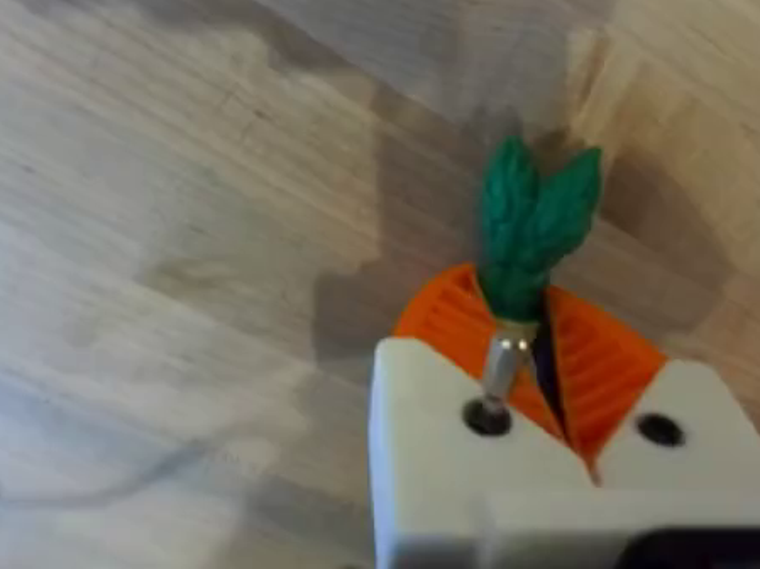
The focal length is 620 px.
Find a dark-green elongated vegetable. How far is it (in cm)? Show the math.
Position in the image: (539, 207)
Edge pixels: (481, 224), (583, 239)
Apparent size = √((583 − 481)² + (239 − 224)²) = 103 px
Real size ≈ 3.1 cm
Depth = focal length × real size ÷ apparent size = 620 × 3.1 ÷ 103 = 18.7 cm
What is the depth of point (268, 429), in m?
0.216
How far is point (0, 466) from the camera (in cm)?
21.0
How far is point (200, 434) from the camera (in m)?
0.214
